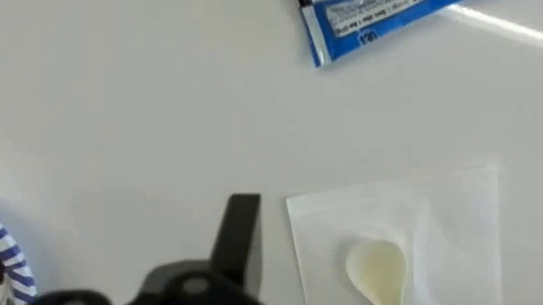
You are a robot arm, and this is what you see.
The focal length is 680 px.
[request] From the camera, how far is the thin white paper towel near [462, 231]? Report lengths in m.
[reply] Approx. 0.399 m
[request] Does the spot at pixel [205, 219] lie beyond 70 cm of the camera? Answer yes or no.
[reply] No
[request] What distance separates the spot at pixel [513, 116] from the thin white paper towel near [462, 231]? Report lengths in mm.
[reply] Approx. 75 mm
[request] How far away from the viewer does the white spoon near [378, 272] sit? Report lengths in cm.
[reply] Approx. 41.1 cm
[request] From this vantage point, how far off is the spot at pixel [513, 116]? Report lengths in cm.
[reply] Approx. 37.0 cm
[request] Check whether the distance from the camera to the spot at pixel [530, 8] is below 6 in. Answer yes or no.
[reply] No
